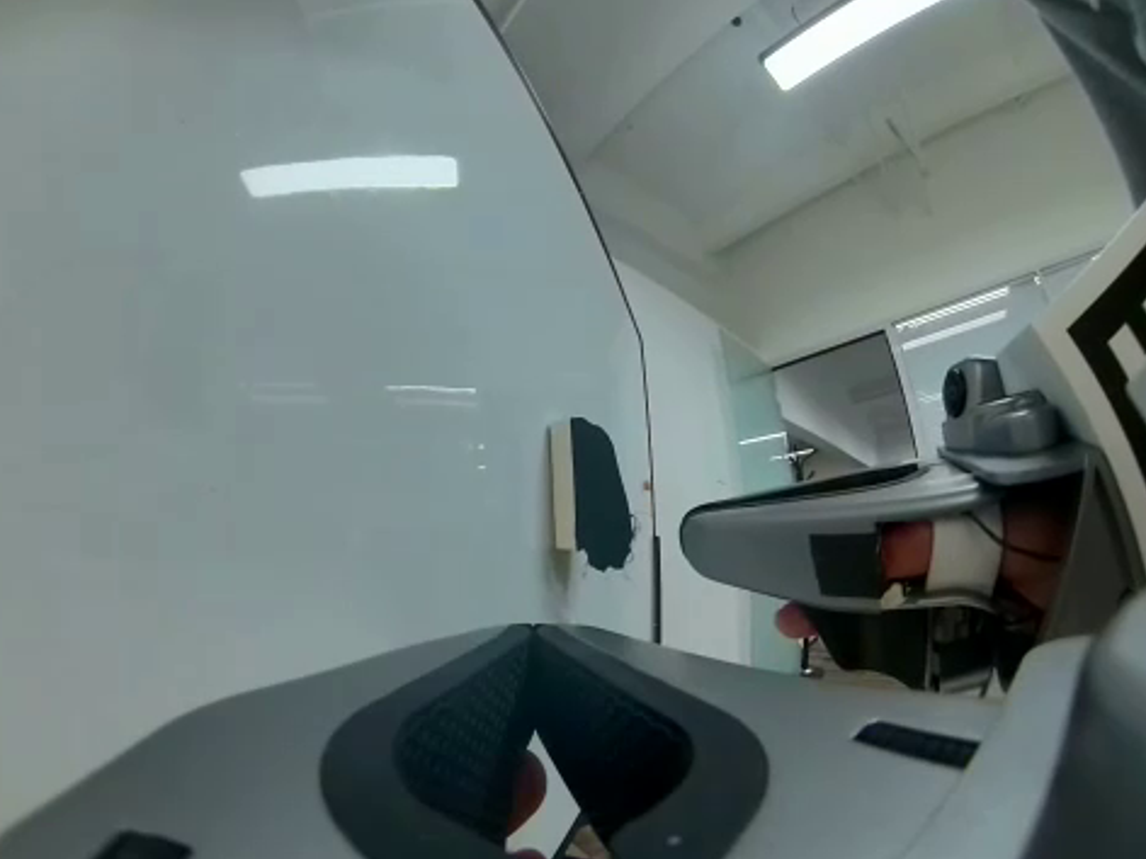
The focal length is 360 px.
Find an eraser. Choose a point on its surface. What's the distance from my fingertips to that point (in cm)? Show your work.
Where the fingertips would meet: at (571, 609), depth ≈ 11.0 cm
Eraser: at (593, 496), depth ≈ 30.4 cm
Ahead = object depth − fingertip depth = 30.4 − 11.0 = 19.4 cm
Right of the fingertips ≈ 3.2 cm
Down from the fingertips ≈ -0.8 cm
Straight-line distance = √(ahead² + right² + down²) = √(19.4² + 3.2² + (-0.8)²) = 19.7 cm
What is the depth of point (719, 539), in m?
0.134
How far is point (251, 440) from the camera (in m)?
0.095
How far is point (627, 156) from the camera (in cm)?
189.2
